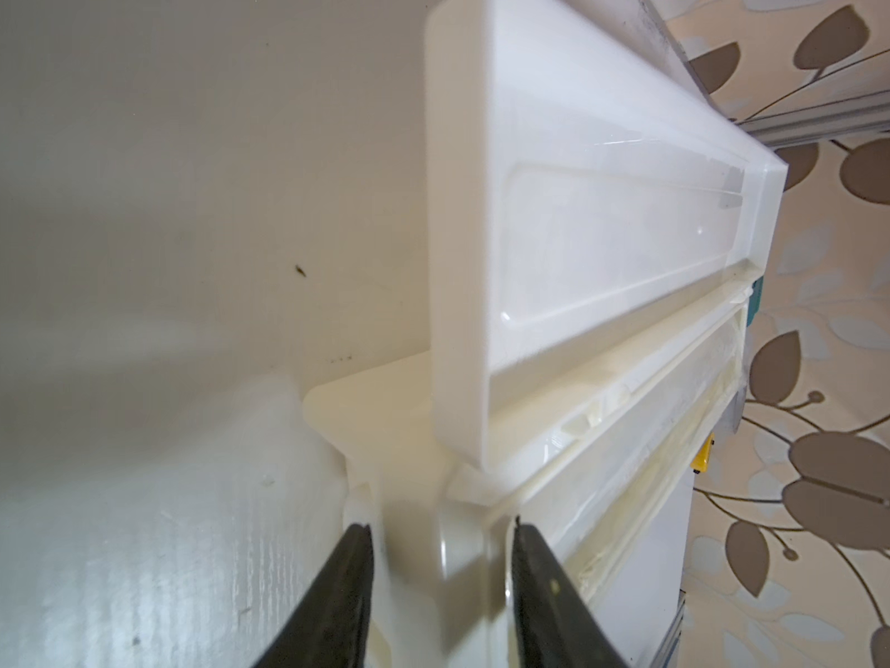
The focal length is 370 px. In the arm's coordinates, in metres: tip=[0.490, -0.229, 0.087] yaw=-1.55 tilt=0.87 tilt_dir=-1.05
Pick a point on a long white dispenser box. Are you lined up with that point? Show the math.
Long white dispenser box: at (604, 232)
Where the gripper would land, going straight down: (444, 543)
Gap right in the picture ≈ 0.044 m
Gap up in the picture ≈ 0.076 m
Picture right, in the arm's axes = (cos(yaw), sin(yaw)) = (cos(-1.55), sin(-1.55)) = (0.021, -1.000)
Picture up, in the arm's axes = (-sin(yaw), cos(yaw)) = (1.000, 0.021)
Move = gap right × picture right + gap up × picture up = 0.044 × (0.021, -1.000) + 0.076 × (1.000, 0.021) = (0.077, -0.042) m
Goal = tip + move = (0.490, -0.229) + (0.077, -0.042) = (0.567, -0.271) m
Length of the move = √(0.077² + (-0.042)²) = 0.088 m
Lined up (within 0.02 m)? 0.088 ≥ 0.02, so no
